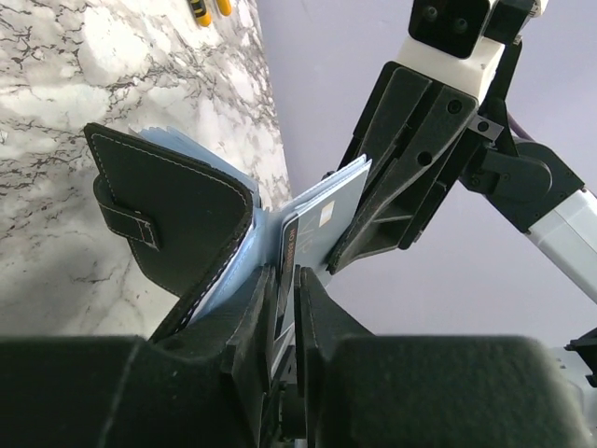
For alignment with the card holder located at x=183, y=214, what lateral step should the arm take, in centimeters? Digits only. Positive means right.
-4.1
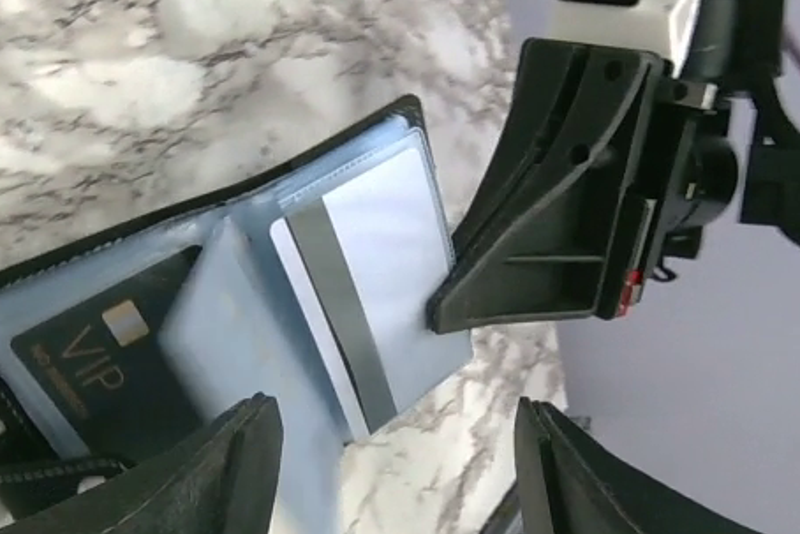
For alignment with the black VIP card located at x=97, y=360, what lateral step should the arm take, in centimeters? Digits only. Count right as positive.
-8.3
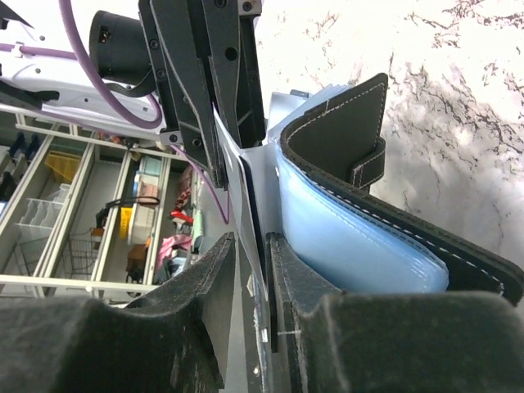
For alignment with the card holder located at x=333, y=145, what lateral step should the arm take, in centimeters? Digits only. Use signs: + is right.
3.9
